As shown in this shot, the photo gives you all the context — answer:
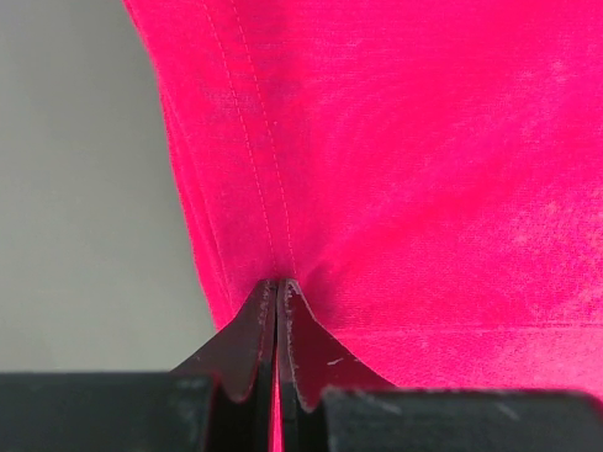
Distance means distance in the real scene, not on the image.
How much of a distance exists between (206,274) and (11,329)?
0.339 feet

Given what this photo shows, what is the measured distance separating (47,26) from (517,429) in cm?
15.5

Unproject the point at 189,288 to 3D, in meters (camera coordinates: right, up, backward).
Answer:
(-0.039, -0.022, -0.164)

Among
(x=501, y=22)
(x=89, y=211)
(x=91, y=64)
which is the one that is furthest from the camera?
(x=89, y=211)

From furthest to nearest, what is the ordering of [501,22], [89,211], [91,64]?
[89,211] > [91,64] > [501,22]

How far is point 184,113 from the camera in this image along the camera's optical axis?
0.425 ft

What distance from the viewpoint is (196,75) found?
0.412ft

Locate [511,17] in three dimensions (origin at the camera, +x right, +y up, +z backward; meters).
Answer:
(0.046, 0.046, -0.108)

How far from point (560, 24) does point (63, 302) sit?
18.2cm

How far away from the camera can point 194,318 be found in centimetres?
16.9

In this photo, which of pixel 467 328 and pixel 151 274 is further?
pixel 151 274

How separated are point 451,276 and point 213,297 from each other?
76mm

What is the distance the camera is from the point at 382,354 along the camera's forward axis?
0.482ft

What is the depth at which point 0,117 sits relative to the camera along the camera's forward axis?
15.4cm

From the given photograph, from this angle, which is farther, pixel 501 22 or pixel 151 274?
pixel 151 274

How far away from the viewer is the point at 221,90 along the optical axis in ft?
0.413

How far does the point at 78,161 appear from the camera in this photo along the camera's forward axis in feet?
0.503

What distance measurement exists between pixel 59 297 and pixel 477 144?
0.514 feet

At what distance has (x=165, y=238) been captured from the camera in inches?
6.19

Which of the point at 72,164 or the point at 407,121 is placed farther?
the point at 72,164

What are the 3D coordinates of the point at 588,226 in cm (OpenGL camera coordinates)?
(7.1, 0.0, -12.3)

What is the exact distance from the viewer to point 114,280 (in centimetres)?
17.0

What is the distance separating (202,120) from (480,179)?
0.242 ft
